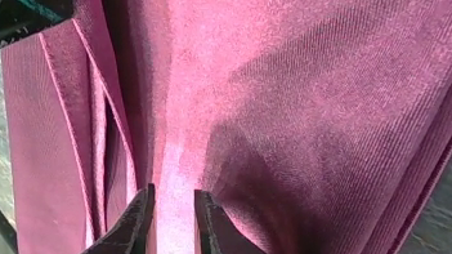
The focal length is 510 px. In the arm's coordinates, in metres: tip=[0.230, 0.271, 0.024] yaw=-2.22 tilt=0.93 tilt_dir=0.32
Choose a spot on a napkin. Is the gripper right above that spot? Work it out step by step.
Napkin: pixel (313, 16)
Spot straight below the gripper: (198, 192)
Gap right in the image ≈ 0.037 m
Gap up in the image ≈ 0.058 m
Image right, in the arm's axes = (cos(yaw), sin(yaw)) = (cos(-2.22), sin(-2.22)) = (-0.605, -0.797)
Image up, in the arm's axes = (-sin(yaw), cos(yaw)) = (0.797, -0.605)
Move = gap right × image right + gap up × image up = 0.037 × (-0.605, -0.797) + 0.058 × (0.797, -0.605) = (0.024, -0.065) m
Target = tip + move = (0.230, 0.271) + (0.024, -0.065) = (0.254, 0.206) m
Length of the move = √(0.024² + (-0.065)²) = 0.069 m
Lined up (within 0.02 m)? 0.069 ≥ 0.02, so no
